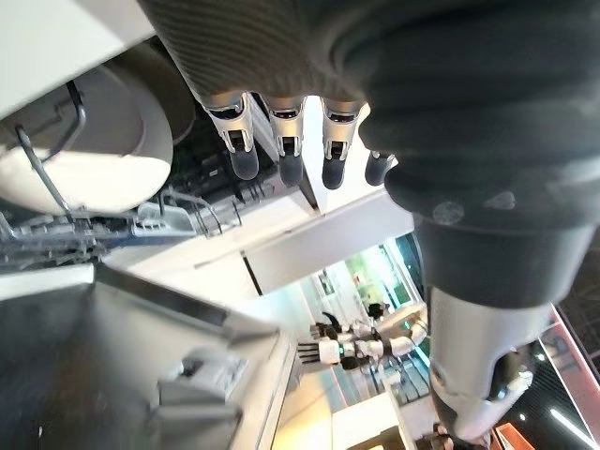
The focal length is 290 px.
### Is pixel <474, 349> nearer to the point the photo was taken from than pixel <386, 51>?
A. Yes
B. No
B. No

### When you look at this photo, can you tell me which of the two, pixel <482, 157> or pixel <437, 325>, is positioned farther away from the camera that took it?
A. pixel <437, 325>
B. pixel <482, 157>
A. pixel <437, 325>

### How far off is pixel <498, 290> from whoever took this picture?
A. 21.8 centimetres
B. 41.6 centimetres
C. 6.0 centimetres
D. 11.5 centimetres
C. 6.0 centimetres

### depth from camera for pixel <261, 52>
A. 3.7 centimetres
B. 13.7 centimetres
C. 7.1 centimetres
C. 7.1 centimetres

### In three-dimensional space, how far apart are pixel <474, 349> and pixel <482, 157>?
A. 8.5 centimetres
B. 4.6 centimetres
B. 4.6 centimetres

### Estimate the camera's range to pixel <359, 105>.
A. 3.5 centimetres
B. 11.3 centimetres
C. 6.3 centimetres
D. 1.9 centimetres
B. 11.3 centimetres

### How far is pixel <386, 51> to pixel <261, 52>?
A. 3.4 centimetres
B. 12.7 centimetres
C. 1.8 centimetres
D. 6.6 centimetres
A. 3.4 centimetres

